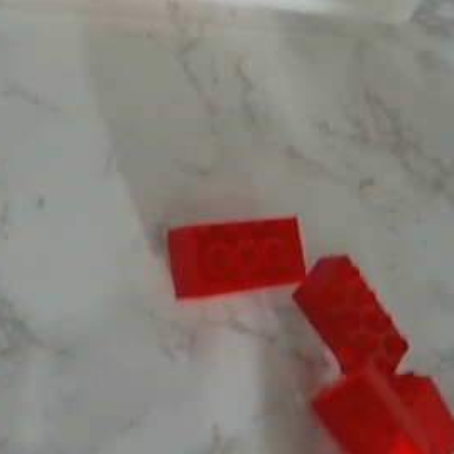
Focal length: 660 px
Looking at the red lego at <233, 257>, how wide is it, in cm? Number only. 3.1
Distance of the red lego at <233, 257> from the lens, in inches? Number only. 11.6
